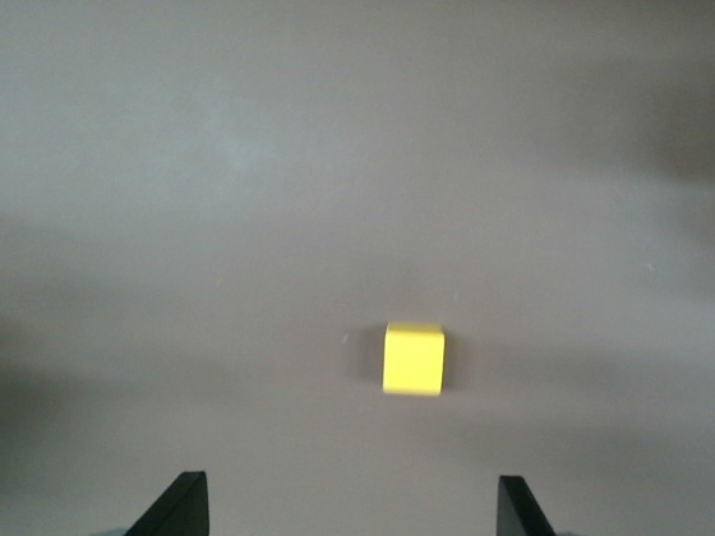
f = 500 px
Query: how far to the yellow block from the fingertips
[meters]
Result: Roughly 0.256 m.
